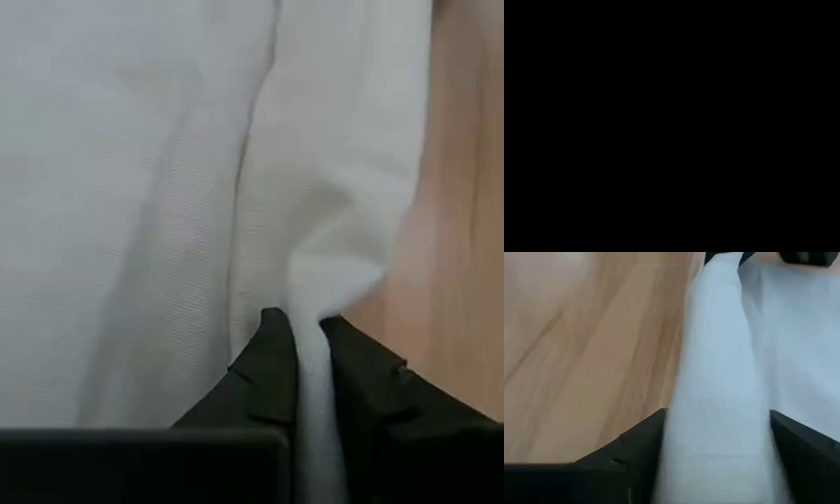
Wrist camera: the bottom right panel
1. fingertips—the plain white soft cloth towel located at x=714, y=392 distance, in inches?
0.7 inches
